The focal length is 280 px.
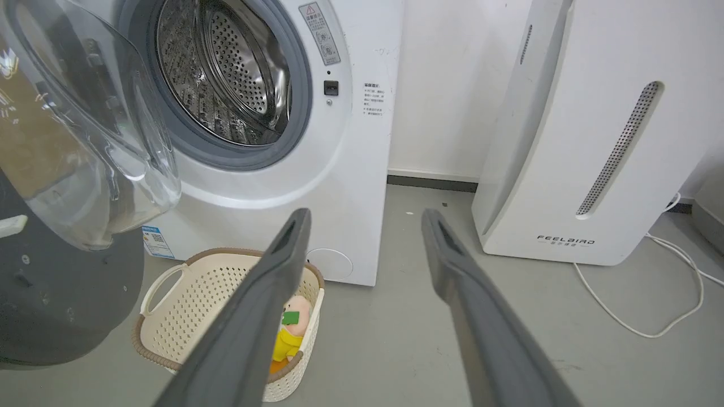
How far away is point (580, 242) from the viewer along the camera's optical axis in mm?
709

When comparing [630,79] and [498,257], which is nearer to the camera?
[630,79]

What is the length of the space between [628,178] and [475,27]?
1.749 ft

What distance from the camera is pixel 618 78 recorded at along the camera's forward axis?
47.7 cm

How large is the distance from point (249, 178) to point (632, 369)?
2.882ft

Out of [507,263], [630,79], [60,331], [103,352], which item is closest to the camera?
[60,331]

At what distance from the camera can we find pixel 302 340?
0.430m

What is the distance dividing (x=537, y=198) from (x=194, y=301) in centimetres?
79.8

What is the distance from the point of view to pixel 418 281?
725 mm

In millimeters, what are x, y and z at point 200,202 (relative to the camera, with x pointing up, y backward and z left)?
(-6, -586, 337)

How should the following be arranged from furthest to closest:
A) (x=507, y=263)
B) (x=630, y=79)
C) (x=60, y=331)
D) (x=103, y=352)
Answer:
(x=507, y=263)
(x=103, y=352)
(x=630, y=79)
(x=60, y=331)

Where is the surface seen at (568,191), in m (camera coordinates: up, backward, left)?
(0.018, -0.624, -0.476)

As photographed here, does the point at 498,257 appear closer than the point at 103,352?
No

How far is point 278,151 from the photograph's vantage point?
507 mm

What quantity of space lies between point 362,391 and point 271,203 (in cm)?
40.0

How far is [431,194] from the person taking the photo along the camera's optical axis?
1.050 meters

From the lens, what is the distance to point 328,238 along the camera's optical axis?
592 millimetres

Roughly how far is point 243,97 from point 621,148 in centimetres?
96.6

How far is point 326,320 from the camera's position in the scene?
626mm

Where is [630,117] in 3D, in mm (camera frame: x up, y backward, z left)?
(158, -510, -519)

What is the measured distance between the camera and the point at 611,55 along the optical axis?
0.460 meters

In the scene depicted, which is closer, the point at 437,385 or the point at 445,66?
the point at 437,385

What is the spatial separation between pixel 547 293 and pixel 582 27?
23.46 inches
